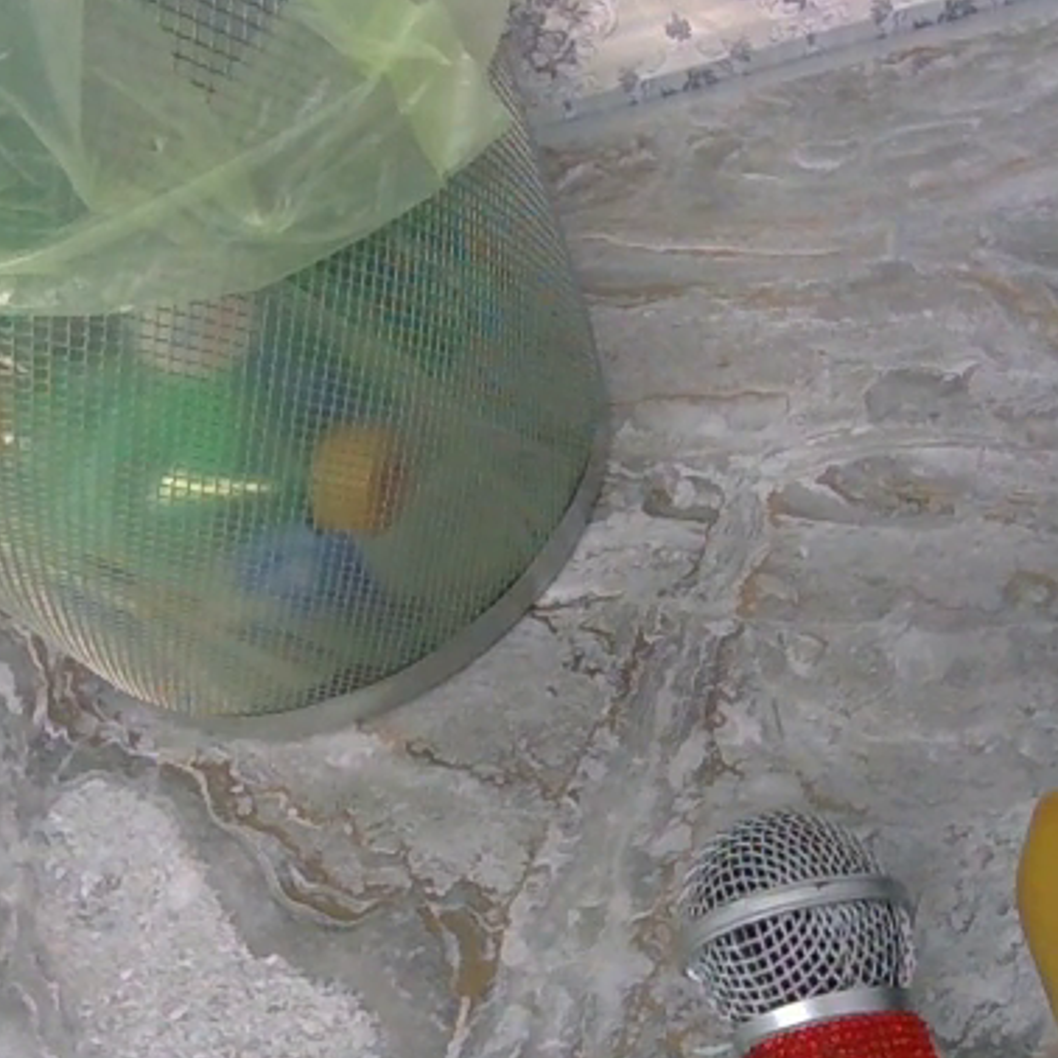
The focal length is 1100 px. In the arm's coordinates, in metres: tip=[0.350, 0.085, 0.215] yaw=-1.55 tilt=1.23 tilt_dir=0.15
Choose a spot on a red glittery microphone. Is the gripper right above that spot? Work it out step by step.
Red glittery microphone: at (799, 930)
Going straight down, the gripper lands: below the picture
Gap right in the picture ≈ 0.013 m
Gap up in the picture ≈ 0.041 m
Picture right, in the arm's axes = (cos(yaw), sin(yaw)) = (cos(-1.55), sin(-1.55)) = (0.021, -1.000)
Picture up, in the arm's axes = (-sin(yaw), cos(yaw)) = (1.000, 0.021)
Move = gap right * picture right + gap up * picture up = 0.013 * (0.021, -1.000) + 0.041 * (1.000, 0.021) = (0.041, -0.012) m
New position = tip + move = (0.350, 0.085) + (0.041, -0.012) = (0.391, 0.073) m
Distance to move = sqrt(0.041^2 + (-0.012)^2) = 0.043 m
Lined up (within 0.02 m)? 0.043 >= 0.02, so no
